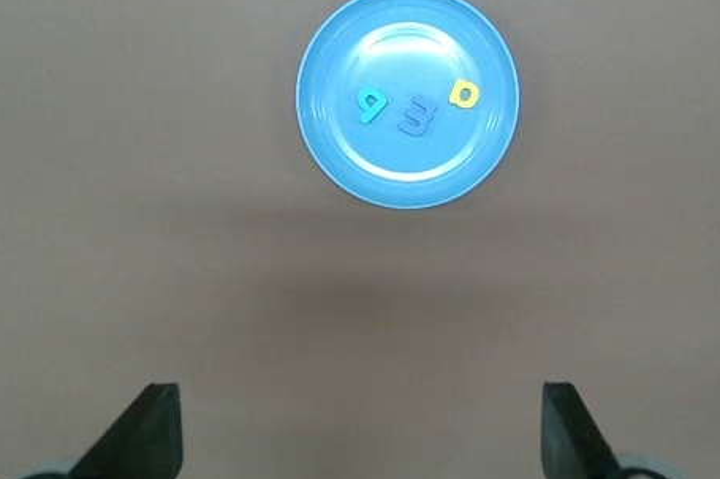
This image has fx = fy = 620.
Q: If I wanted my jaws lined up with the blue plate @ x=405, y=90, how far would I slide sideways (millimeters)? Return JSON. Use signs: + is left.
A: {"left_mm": -13}
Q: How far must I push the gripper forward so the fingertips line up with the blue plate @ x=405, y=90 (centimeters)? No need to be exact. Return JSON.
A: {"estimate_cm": 41}
